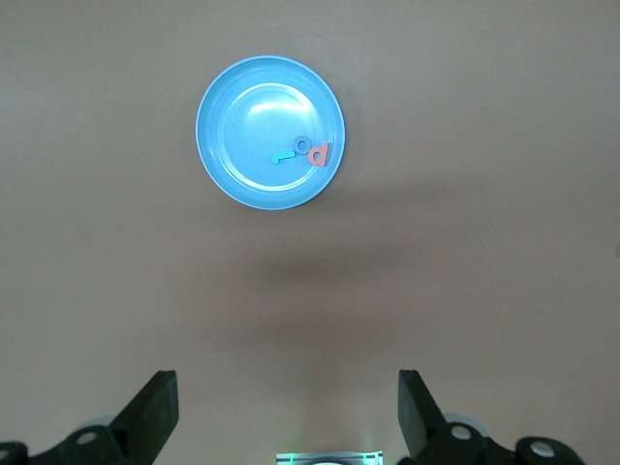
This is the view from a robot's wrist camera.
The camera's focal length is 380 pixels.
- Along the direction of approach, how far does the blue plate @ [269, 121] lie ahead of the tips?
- 14.3 in
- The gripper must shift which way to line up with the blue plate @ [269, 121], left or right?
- left
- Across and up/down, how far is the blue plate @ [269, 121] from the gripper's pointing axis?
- left 1.9 in, then up 7.4 in
